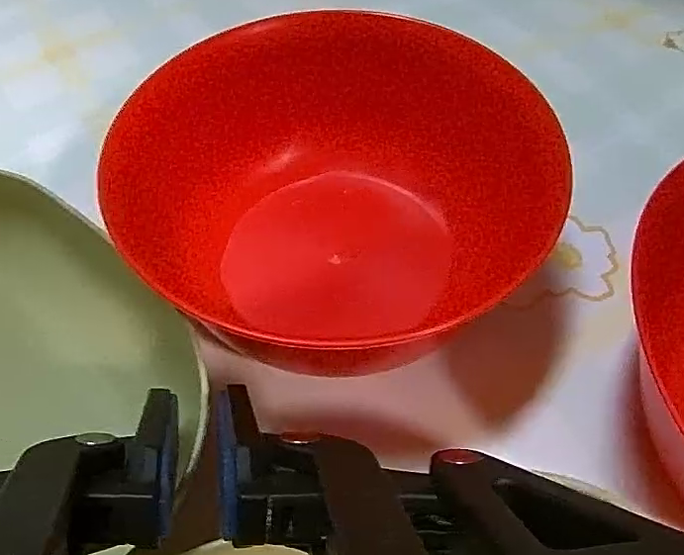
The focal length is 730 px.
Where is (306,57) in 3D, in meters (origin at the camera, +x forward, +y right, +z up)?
(0.210, -0.009, 0.064)

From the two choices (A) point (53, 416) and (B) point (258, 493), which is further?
(A) point (53, 416)

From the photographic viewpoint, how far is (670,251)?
0.175m

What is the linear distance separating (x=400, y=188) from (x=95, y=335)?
0.331 ft

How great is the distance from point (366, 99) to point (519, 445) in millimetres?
108

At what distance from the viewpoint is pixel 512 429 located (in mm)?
184

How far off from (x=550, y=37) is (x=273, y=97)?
0.142 m

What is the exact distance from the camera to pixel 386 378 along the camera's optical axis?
0.192 meters

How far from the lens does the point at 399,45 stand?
0.206m

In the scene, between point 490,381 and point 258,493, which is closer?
point 258,493

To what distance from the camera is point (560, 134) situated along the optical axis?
0.176 meters

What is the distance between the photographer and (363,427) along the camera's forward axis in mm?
185

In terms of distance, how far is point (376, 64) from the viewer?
210 mm

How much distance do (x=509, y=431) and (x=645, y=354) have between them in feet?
0.165

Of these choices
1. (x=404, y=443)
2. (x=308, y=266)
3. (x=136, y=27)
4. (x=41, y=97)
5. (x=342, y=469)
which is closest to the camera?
(x=342, y=469)

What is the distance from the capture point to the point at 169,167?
197mm

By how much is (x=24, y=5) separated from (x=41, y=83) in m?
0.074

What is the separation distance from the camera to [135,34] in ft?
0.970

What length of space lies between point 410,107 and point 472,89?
0.022 meters

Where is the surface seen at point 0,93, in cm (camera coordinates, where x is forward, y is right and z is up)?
(27.3, -13.8, 7.5)

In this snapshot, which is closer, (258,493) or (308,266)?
(258,493)

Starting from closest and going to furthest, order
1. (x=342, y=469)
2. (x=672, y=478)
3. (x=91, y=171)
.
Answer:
1. (x=342, y=469)
2. (x=672, y=478)
3. (x=91, y=171)

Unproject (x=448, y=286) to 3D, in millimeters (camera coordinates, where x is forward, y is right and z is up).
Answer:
(204, 30, -3)
